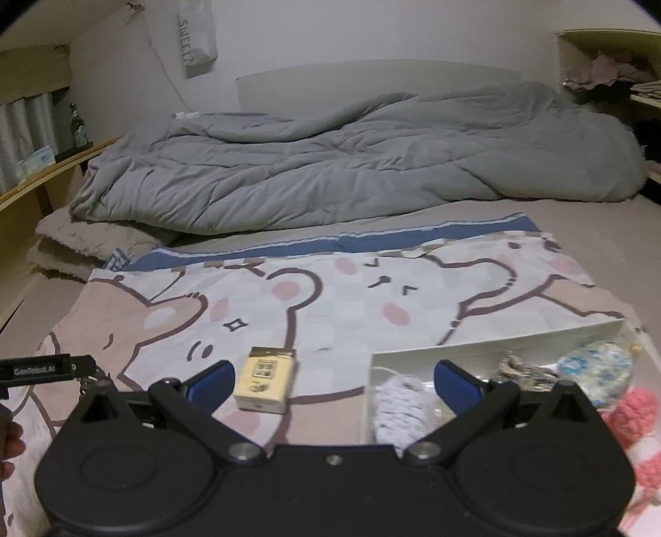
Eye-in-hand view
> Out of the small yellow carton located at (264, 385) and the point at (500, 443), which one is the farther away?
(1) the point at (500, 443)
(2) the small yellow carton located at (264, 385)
2
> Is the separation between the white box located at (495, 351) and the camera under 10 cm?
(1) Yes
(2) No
2
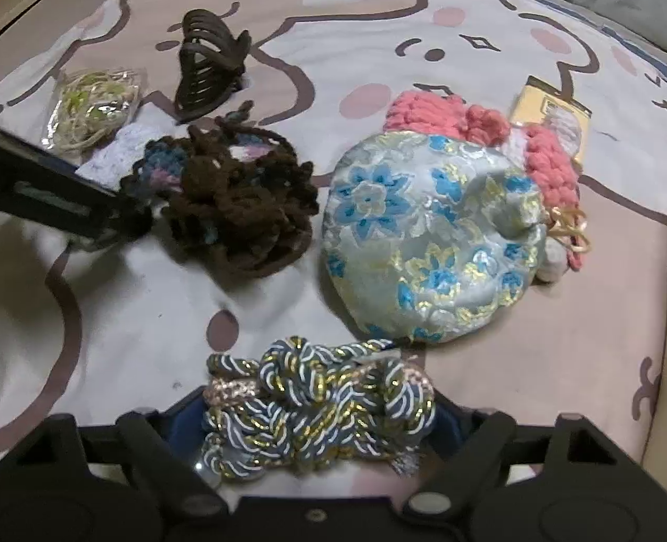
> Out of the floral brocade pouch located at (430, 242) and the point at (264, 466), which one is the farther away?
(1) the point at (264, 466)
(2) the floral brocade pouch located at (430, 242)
2
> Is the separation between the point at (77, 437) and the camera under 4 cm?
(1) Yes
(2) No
2
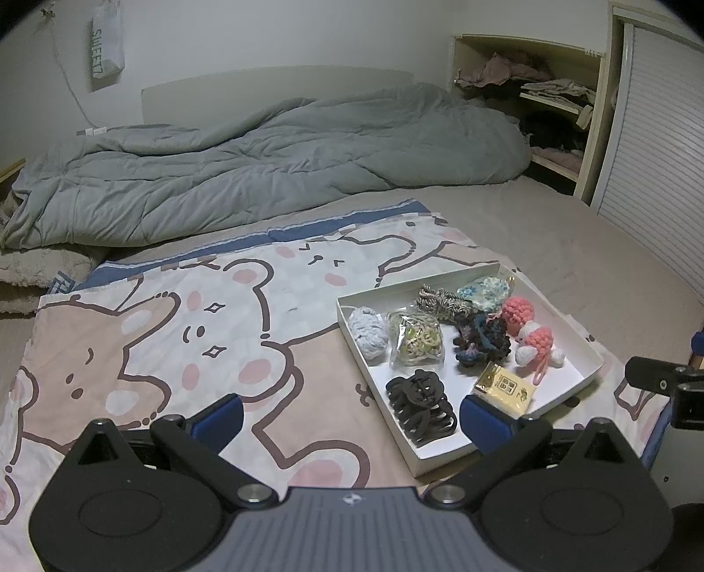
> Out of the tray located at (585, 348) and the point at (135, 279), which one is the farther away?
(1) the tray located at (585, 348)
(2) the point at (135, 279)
2
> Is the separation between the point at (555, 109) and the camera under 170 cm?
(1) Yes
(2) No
1
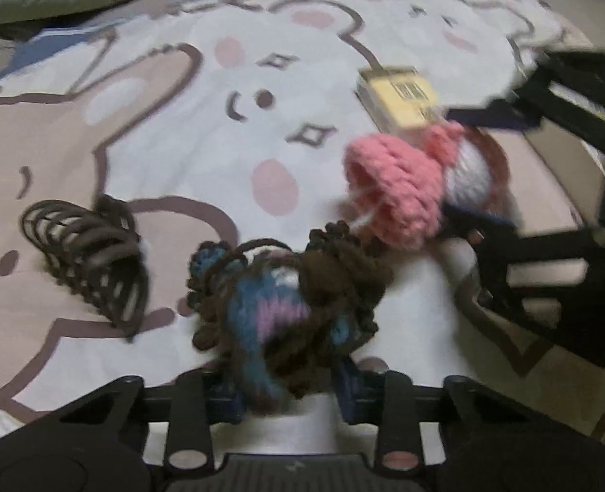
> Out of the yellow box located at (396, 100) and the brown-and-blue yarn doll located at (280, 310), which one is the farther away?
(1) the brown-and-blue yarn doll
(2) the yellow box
2
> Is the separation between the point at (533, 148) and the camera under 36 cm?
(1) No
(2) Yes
2
